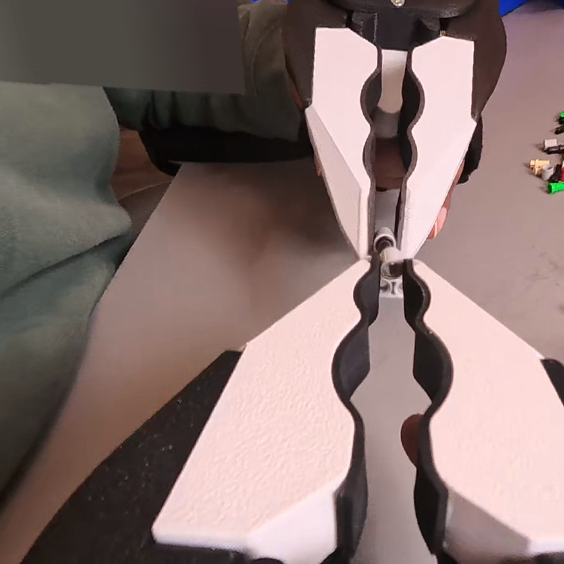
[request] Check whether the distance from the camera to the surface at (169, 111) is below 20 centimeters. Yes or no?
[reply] no
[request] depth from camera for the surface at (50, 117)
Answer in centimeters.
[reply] About 31.4 centimeters.
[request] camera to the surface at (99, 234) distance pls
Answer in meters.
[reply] Close to 0.335 meters.
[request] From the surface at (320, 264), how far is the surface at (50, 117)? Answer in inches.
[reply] Straight line: 6.6 inches.
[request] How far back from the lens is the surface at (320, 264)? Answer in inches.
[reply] 11.5 inches from the camera.
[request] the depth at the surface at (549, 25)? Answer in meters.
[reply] I'd say 0.483 meters.
